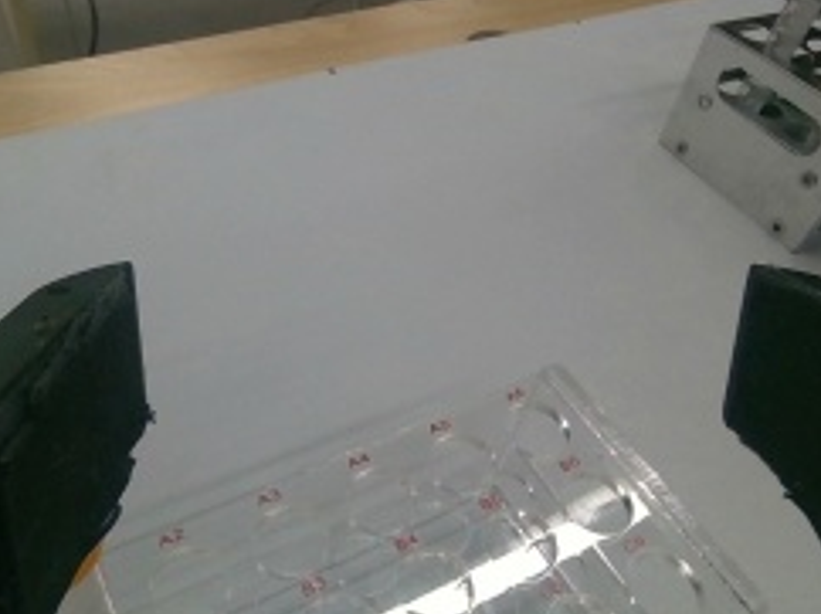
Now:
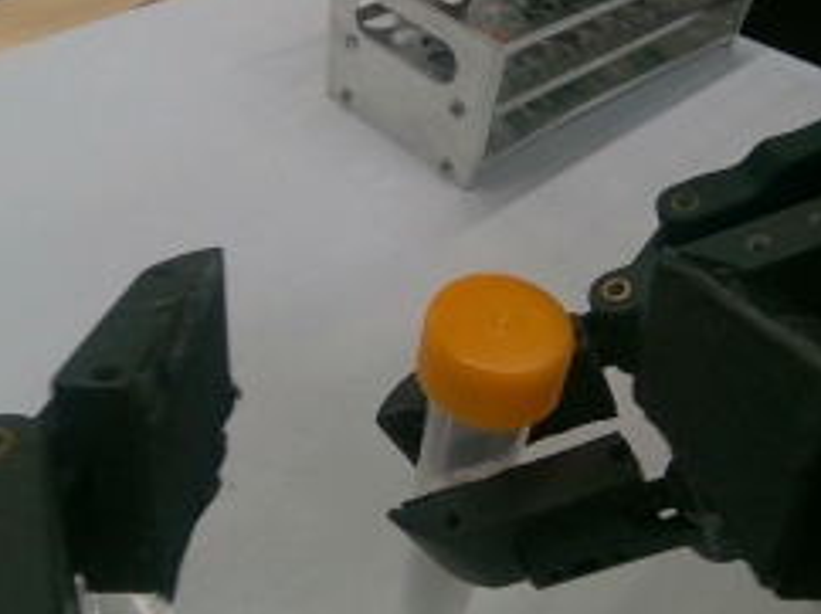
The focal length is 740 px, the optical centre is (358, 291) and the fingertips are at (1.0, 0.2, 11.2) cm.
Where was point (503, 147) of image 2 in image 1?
out of view
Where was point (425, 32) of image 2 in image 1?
[787, 105]
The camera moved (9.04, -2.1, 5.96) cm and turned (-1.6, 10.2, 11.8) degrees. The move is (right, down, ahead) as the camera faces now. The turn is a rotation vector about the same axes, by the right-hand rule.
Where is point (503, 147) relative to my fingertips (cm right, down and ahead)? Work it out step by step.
Match in image 1: out of view, so can't triangulate
Estimated depth ≈ 33.7 cm
Right of the camera = (x - centre x) × depth / focal length = (503 - 358) × 33.7 / 740 = 6.6 cm
Down from the camera = (y - centre y) × depth / focal length = (147 - 291) × 33.7 / 740 = -6.6 cm
From the fingertips = (right, down, depth) - fingertips = (6.6, -6.6, 33.7) - (1.0, 0.2, 11.2) = (5.6, -6.8, 22.5) cm
Between the fingers? no
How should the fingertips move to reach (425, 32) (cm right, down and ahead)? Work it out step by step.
Match in image 1: (787, 105)
Lens distortion: small
Corrected for the turn = (787, 105) rotated by (1.6, -10.2, -11.8) degrees = (585, 33)
Disparity in x = 585 - 425 = 160 px
Pixels from centre = 585 - 358 = 227 px
Depth = (focal length × move right - pixels from centre × move ahead) / disparity = (740 × 9.04 - 227 × 5.96) / 160 = (6689.6 - 1352.92) / 160 = 5336.68 / 160 = 33.4 cm
Right of the camera = (x - centre x) × depth / focal length = (425 - 358) × 33.4 / 740 = 3.0 cm
Down from the camera = (y - centre y) × depth / focal length = (32 - 291) × 33.4 / 740 = -11.7 cm
From the fingertips = (right, down, depth) - fingertips = (3.0, -11.7, 33.4) - (1.0, 0.2, 11.2) = (2.0, -11.9, 22.2) cm
Between the fingers? no
